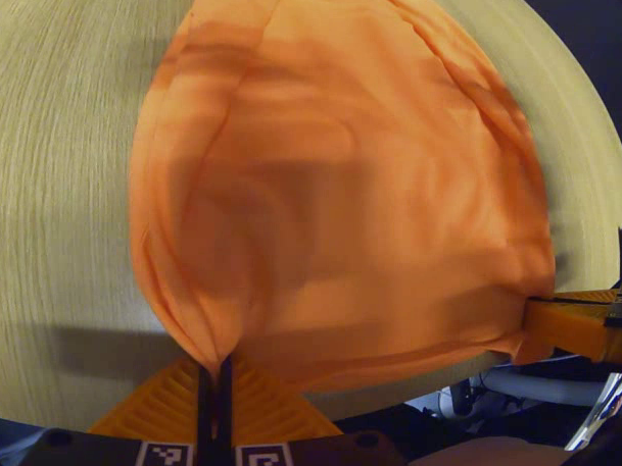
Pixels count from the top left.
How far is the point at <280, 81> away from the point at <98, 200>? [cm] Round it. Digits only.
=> 13
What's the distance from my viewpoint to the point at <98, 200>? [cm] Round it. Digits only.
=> 14
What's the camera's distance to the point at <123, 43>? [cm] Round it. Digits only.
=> 15
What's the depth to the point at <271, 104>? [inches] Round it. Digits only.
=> 7
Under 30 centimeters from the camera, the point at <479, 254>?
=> Yes
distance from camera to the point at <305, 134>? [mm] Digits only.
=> 173
